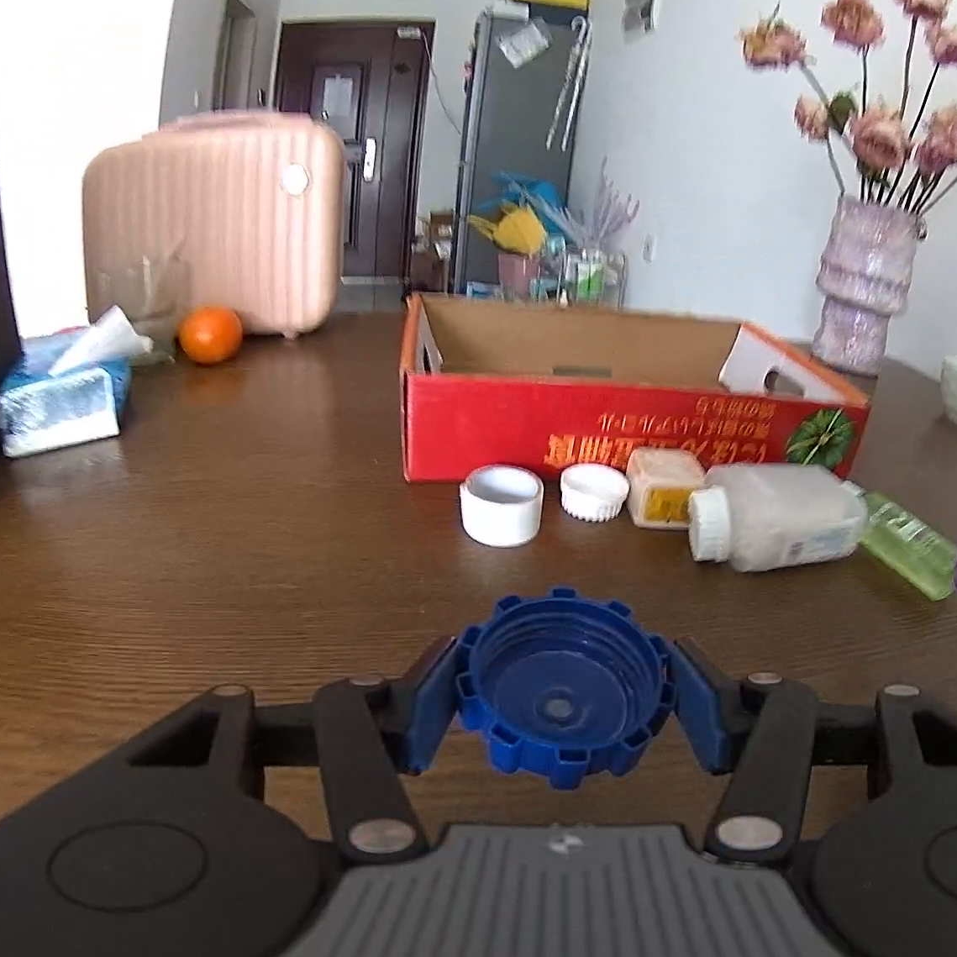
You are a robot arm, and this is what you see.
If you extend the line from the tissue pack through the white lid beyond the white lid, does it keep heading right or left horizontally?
Right.
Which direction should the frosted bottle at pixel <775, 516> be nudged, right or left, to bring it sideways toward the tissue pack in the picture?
Left.
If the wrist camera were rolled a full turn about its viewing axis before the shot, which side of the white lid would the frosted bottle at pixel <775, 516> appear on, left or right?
Right.
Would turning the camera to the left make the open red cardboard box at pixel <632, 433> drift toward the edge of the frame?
Yes.
